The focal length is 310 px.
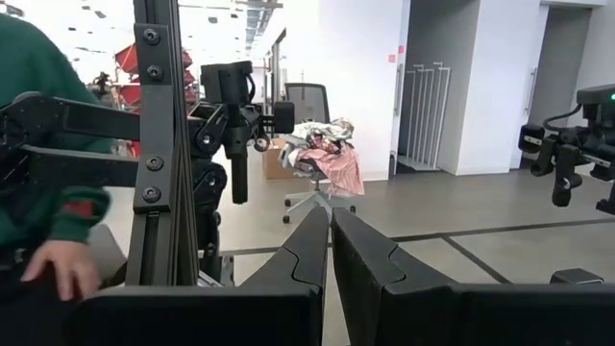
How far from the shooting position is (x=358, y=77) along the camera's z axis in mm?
3202

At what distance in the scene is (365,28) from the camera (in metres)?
3.100

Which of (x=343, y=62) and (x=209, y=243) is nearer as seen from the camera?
(x=209, y=243)

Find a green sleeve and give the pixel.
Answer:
[79, 223]

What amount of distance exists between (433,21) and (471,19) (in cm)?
49.0

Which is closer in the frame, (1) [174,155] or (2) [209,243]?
(1) [174,155]

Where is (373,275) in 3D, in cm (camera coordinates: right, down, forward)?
(1.4, 2.1, 6.4)

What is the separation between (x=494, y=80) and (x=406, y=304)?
4.054 metres

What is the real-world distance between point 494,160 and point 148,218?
4.167 metres

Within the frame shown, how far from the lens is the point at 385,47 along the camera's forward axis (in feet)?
10.395

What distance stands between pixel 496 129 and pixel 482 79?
1.989ft

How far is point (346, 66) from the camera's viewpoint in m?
3.165

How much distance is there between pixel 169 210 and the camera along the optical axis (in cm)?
17.4

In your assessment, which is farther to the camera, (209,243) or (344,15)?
(344,15)

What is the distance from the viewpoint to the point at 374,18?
309.0 centimetres

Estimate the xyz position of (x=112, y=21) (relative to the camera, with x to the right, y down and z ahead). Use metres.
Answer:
(-1.980, -1.530, 3.161)

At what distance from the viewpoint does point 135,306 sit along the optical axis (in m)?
0.033

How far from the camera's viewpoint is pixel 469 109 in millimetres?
3434
